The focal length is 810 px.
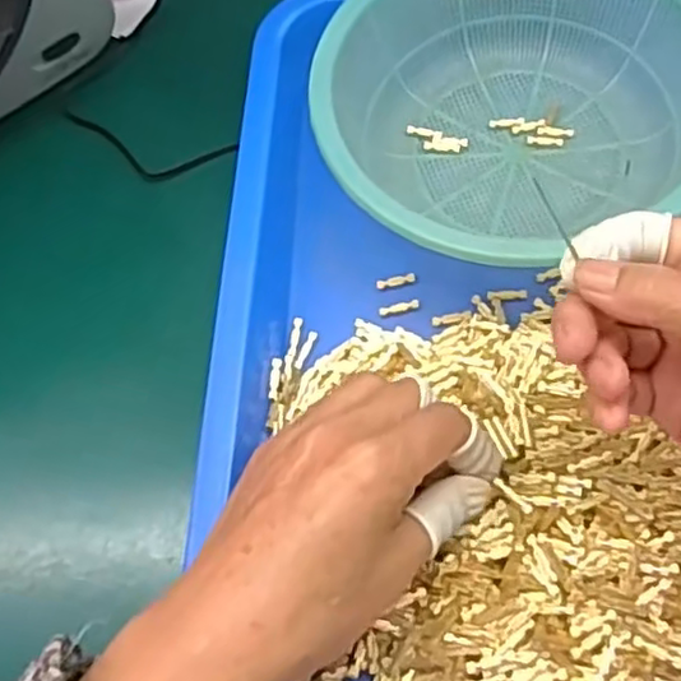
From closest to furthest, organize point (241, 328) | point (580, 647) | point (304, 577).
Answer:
point (304, 577)
point (580, 647)
point (241, 328)

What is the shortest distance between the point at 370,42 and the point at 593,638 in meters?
0.280

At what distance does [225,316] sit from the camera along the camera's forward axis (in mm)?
350

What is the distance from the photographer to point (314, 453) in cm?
27.3

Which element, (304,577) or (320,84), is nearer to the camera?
(304,577)

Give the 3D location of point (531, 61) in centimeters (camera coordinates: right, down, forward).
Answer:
(10.4, -15.2, 42.0)

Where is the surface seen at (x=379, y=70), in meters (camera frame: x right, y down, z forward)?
(0.020, -0.138, 0.400)

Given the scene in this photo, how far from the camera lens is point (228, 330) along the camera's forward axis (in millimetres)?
347

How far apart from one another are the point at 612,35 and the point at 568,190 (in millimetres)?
89

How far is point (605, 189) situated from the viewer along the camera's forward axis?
0.383m

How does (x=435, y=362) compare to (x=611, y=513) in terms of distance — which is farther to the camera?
(x=435, y=362)

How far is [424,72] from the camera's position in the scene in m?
0.419

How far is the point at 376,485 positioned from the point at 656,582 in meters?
0.123

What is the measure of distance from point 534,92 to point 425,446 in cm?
23.0

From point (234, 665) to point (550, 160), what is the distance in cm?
27.3

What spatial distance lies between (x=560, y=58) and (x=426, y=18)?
77mm

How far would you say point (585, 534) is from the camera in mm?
310

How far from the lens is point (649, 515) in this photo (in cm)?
30.9

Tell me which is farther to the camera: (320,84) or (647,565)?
(320,84)

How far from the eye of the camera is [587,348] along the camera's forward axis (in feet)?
0.822

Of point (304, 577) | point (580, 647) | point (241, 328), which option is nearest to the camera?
point (304, 577)

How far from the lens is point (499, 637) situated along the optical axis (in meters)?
0.305

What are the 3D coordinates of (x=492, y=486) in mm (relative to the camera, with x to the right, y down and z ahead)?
(59, 56, 316)
